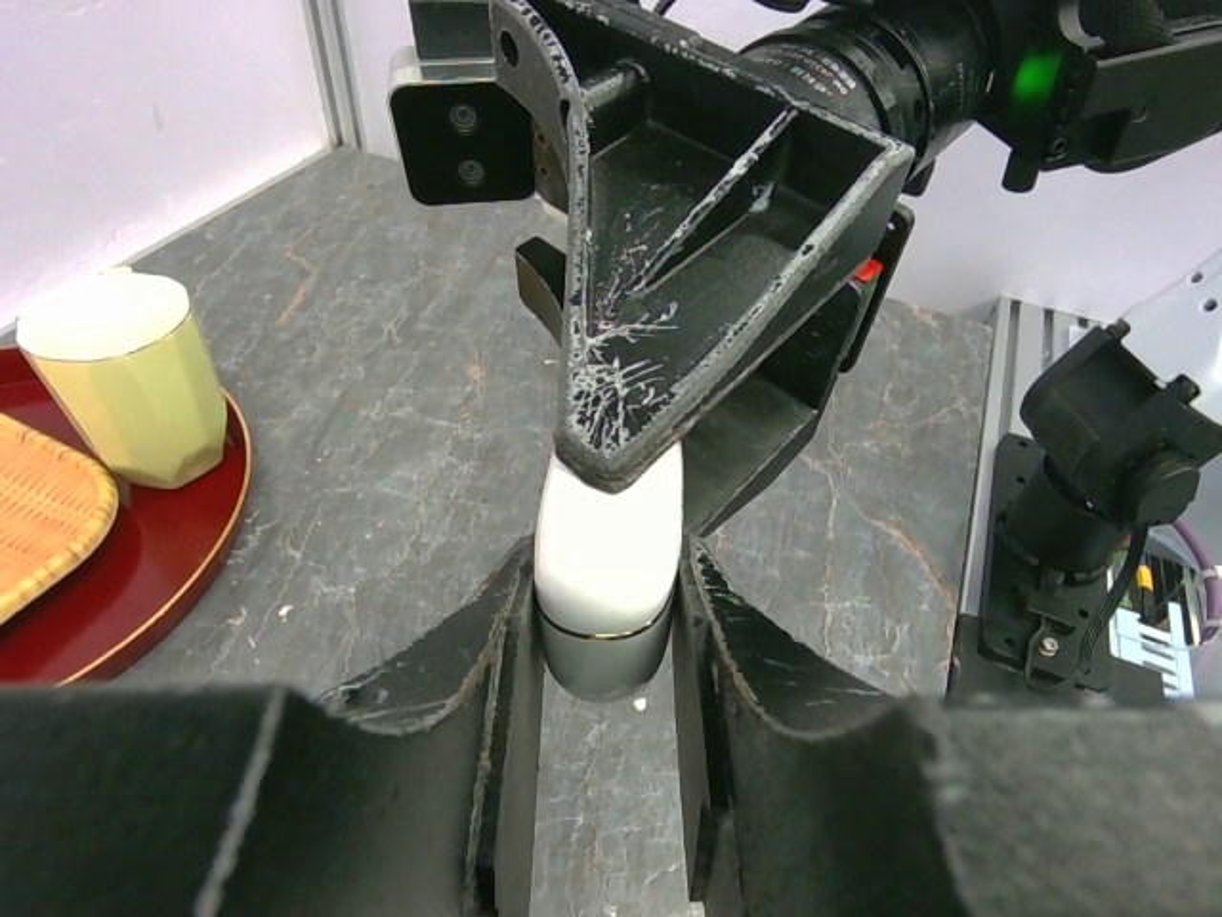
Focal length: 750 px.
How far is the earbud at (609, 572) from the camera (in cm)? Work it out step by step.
True span ≈ 2.2 cm
Opposite edges: (535, 572), (676, 572)
Span in pixels = 676 - 535 = 141 px
Distance = focal length · true span / span in pixels = 750 · 2.2 / 141 = 11.7 cm
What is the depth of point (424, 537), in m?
0.46
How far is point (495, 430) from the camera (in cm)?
52.5
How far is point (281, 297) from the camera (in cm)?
61.8
